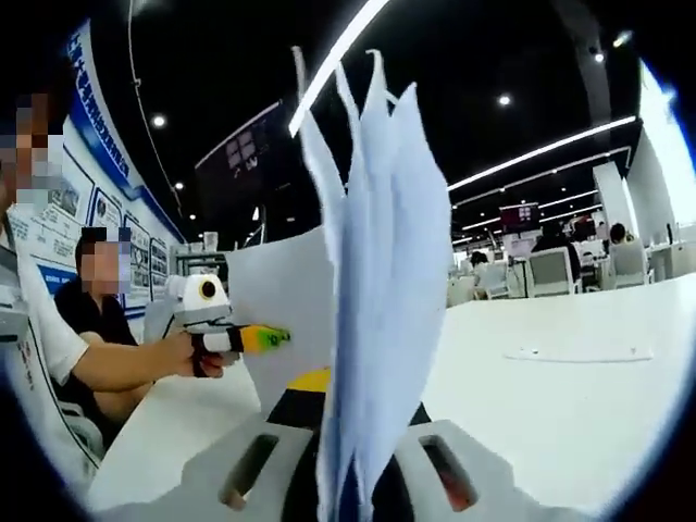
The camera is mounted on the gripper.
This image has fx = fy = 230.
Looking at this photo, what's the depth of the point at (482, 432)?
14.6 centimeters.
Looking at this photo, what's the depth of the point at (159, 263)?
293.2 centimeters.
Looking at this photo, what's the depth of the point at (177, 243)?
425.5 centimeters.
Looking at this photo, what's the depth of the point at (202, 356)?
24.9 centimeters.
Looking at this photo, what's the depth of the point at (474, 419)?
17.2 centimeters.
